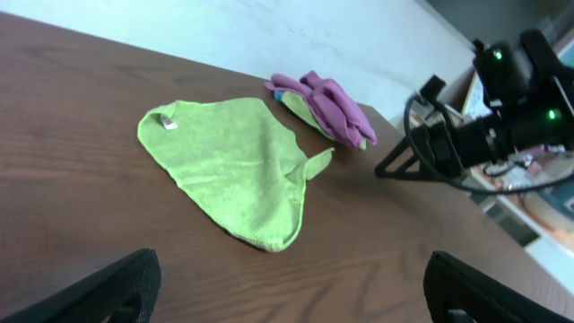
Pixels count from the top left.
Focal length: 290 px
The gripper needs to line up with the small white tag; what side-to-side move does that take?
172 mm left or so.

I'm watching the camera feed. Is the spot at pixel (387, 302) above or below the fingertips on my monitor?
The spot at pixel (387, 302) appears below the fingertips in the image.

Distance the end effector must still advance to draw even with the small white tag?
Approximately 325 mm.

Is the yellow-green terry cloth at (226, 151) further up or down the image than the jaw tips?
In the image, the yellow-green terry cloth at (226, 151) appears further up.

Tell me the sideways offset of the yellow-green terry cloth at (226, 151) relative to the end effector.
About 94 mm left, I think.

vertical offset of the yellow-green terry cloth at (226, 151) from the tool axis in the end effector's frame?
Move the gripper 107 mm down.

